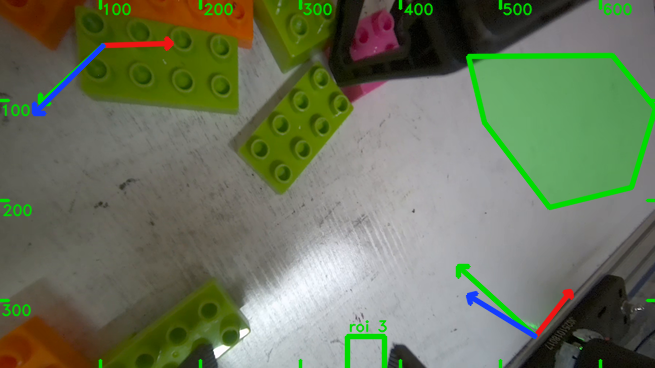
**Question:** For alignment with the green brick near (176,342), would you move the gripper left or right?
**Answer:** Left

